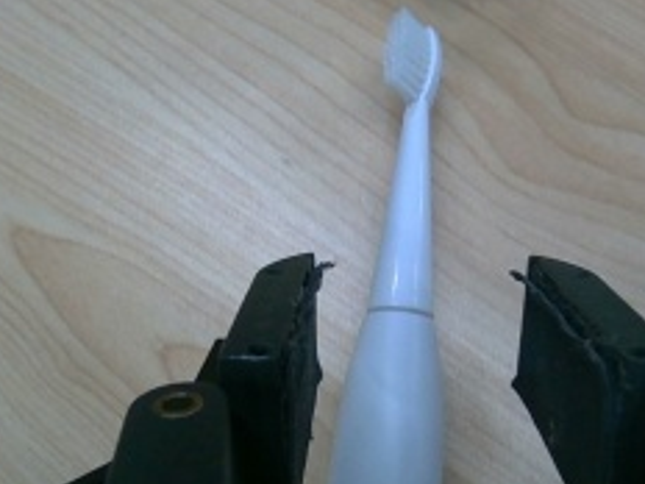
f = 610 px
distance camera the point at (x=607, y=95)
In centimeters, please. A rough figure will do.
17

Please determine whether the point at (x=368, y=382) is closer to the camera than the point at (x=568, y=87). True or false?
true

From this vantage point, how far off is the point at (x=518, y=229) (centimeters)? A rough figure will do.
16

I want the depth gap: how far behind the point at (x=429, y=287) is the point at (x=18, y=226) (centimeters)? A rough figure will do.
3

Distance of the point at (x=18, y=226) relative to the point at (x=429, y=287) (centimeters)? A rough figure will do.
11

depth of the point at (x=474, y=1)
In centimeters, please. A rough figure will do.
18

